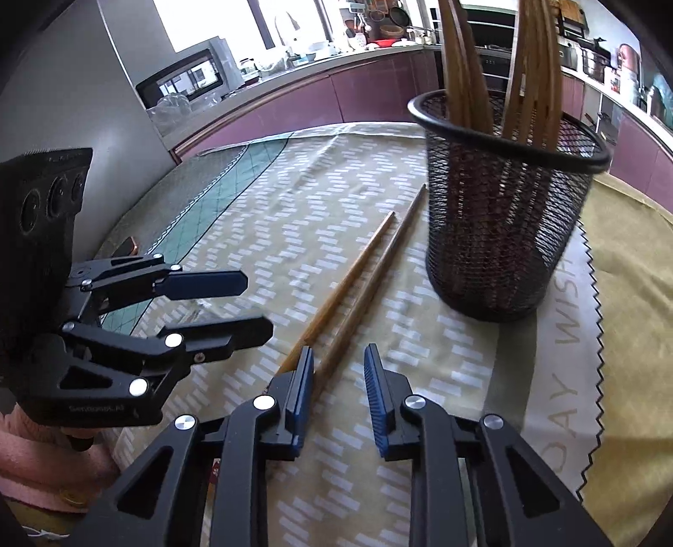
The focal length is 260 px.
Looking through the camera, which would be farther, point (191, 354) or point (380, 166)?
point (380, 166)

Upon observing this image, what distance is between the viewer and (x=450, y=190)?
8.9cm

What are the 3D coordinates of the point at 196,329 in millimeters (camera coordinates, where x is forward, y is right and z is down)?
(102, -62, 24)

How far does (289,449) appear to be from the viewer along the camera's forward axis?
6.3cm

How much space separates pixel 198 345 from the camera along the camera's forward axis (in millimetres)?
98

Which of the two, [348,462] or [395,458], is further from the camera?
[348,462]

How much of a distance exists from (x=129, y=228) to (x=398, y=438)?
18.50 inches

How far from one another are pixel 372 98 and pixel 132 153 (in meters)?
1.198

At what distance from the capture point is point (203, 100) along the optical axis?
51.5cm

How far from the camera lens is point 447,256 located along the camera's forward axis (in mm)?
116

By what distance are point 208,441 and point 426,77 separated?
7.870 ft

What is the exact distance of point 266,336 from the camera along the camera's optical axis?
4.88 inches

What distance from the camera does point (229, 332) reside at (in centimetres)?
11.1

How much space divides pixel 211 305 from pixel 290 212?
0.105m

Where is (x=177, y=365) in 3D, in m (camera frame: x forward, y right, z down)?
(0.085, -0.063, 0.036)

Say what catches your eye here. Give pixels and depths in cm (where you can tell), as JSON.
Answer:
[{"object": "black mesh holder", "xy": [505, 216]}, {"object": "darker chopstick", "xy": [370, 289], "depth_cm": 15.0}, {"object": "paler chopstick", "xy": [348, 284], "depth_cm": 15.6}]

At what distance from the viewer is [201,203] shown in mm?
297
